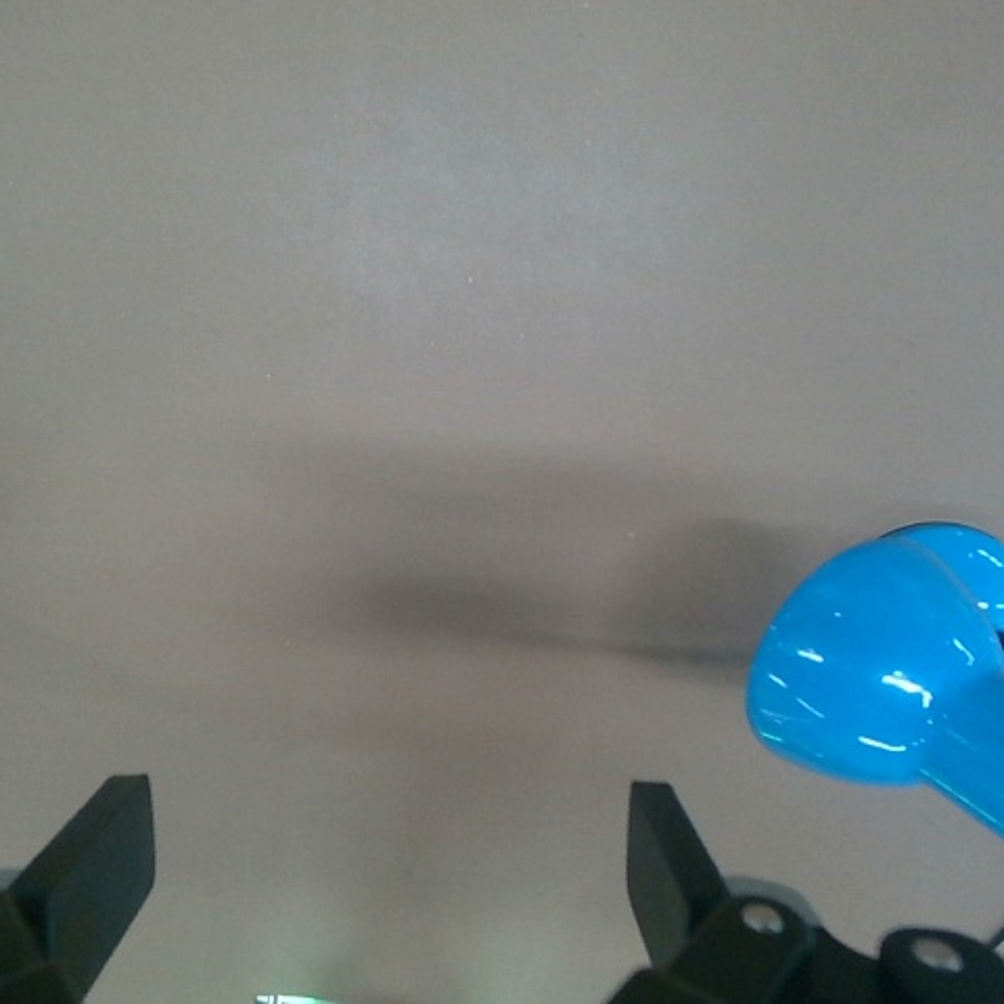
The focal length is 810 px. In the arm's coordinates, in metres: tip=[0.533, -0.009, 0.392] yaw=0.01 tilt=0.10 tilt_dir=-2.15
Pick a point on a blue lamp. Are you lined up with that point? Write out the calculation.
Blue lamp: at (887, 664)
Where the gripper would land: (463, 477)
Offset right in the image ≈ 0.176 m
Offset up in the image ≈ -0.036 m
Image right, in the arm's axes = (cos(yaw), sin(yaw)) = (cos(0.01), sin(0.01)) = (1.000, 0.010)
Image up, in the arm's axes = (-sin(yaw), cos(yaw)) = (-0.010, 1.000)
Move = offset right * image right + offset up * image up = 0.176 * (1.000, 0.010) + (-0.036) * (-0.010, 1.000) = (0.176, -0.034) m
Target = tip + move = (0.533, -0.009) + (0.176, -0.034) = (0.709, -0.043) m
Length of the move = sqrt(0.176^2 + (-0.034)^2) = 0.179 m
Lined up (within 0.02 m)? 0.179 >= 0.02, so no
